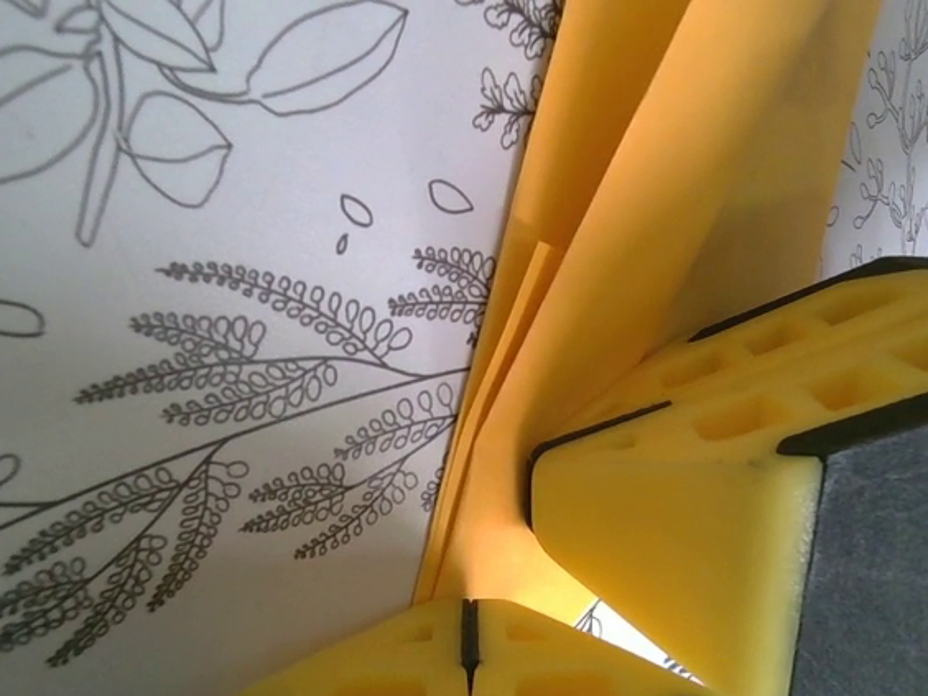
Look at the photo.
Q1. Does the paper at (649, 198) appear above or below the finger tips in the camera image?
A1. In the camera image, the paper at (649, 198) is above the finger tips.

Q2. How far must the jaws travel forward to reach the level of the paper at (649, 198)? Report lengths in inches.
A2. I'd say 1.1 in.

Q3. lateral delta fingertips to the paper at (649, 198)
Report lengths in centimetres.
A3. It's 2.7 cm to the right.

